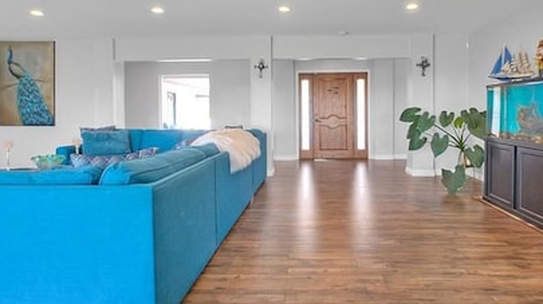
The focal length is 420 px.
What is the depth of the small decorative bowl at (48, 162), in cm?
384.2
